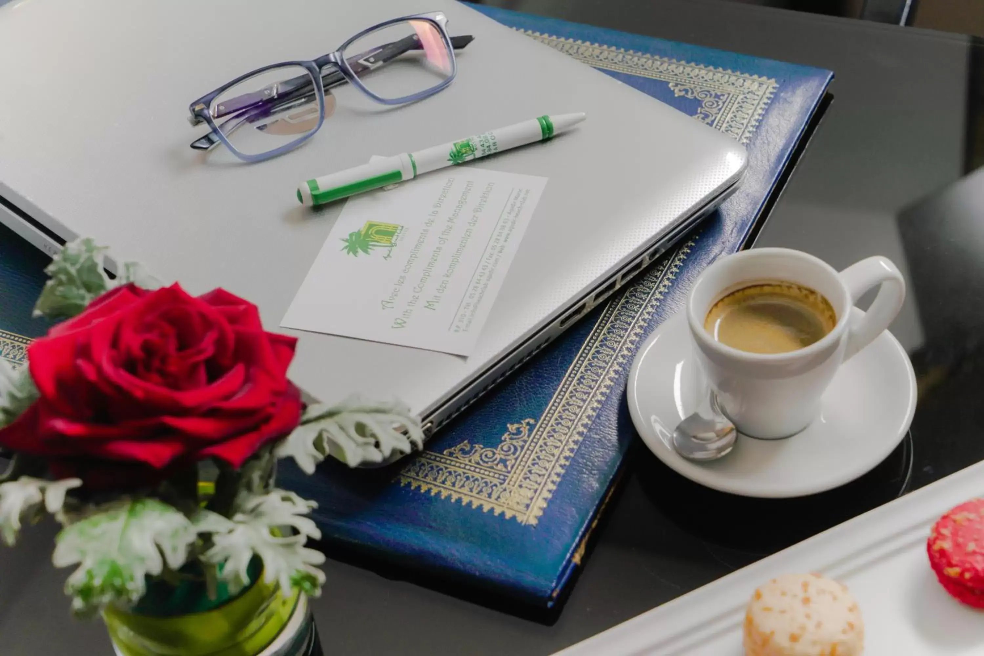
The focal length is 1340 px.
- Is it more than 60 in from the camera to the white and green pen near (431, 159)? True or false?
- false
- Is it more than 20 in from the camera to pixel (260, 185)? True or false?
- true
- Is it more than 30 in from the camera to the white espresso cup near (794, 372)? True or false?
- false
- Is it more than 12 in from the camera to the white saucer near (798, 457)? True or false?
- true
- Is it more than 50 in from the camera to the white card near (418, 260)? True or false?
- false
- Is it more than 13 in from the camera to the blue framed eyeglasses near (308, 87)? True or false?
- true
